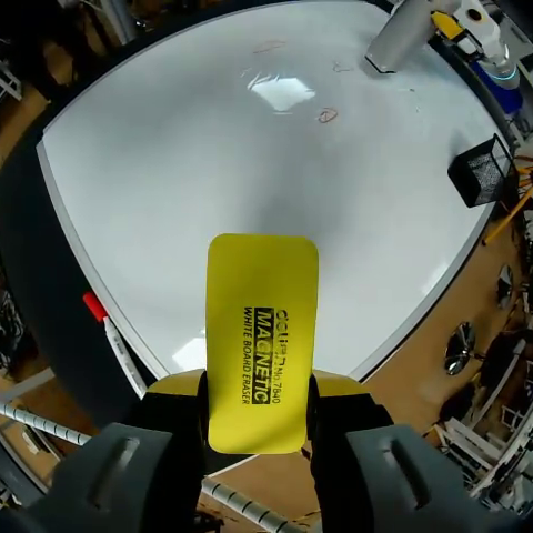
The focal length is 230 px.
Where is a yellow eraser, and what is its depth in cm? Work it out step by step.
Pixel: (263, 277)
Edges: (206, 342), (312, 346)
Apparent span = sqrt((312 - 206)^2 + (346 - 342)^2) = 106 px
Physical span: about 4.1 cm
Depth = focal length * physical span / apparent span = 230 * 4.1 / 106 = 8.9 cm
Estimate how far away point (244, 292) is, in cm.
8.9
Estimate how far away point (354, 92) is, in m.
0.239
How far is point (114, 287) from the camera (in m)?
0.225
